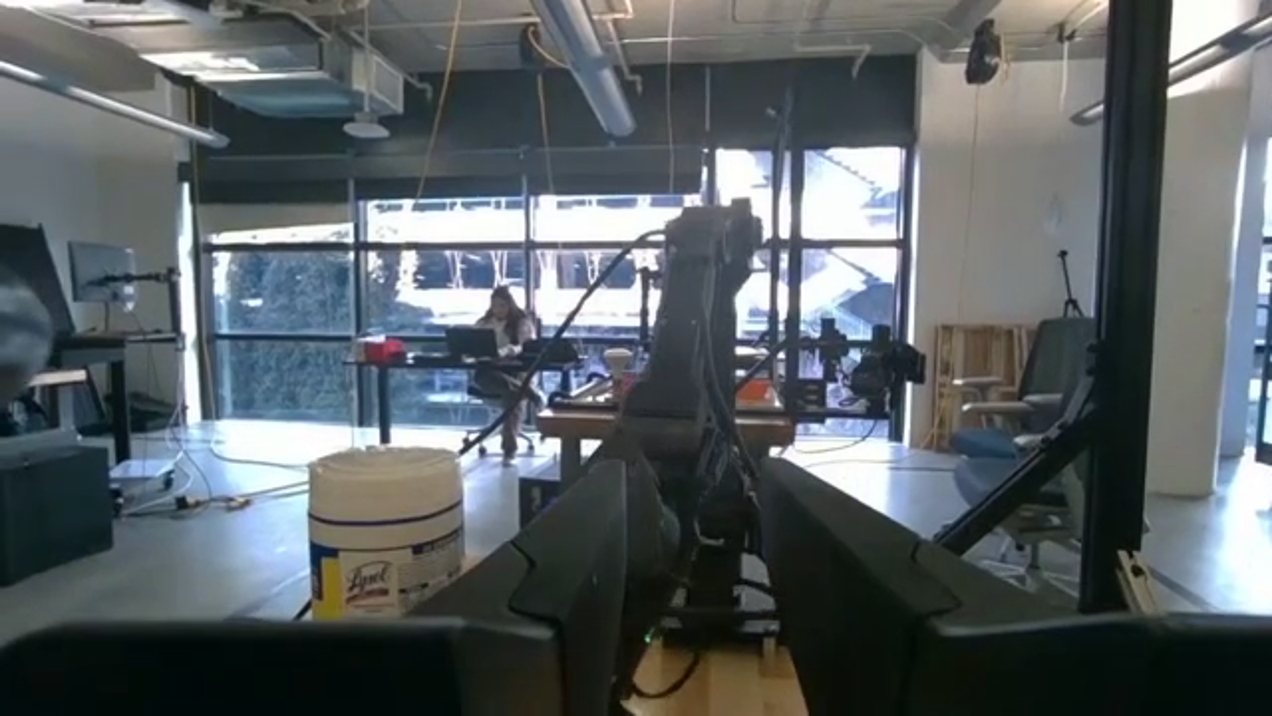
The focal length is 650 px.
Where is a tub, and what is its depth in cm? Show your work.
Pixel: (388, 526)
Opposite edges: (309, 534), (464, 530)
Size in pixels = √((464 − 309)² + (534 − 530)²) = 155 px
Real size ≈ 10.2 cm
Distance from the camera = focal length × real size / size in pixels = 650 × 10.2 / 155 = 42.8 cm
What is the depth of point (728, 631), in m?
0.624
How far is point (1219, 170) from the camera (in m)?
3.494
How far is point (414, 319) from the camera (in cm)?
495.2
